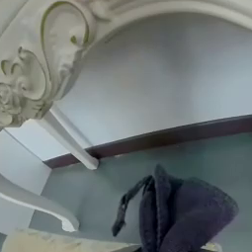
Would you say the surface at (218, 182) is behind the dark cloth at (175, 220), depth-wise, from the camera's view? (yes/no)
Yes.
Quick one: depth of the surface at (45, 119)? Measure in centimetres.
Depth: 69.3 centimetres.
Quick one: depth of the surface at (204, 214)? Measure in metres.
0.070 metres from the camera.
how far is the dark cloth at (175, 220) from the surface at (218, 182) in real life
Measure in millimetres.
approx 550 millimetres
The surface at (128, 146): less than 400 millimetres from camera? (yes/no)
No.
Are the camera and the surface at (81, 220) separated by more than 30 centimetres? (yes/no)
Yes.
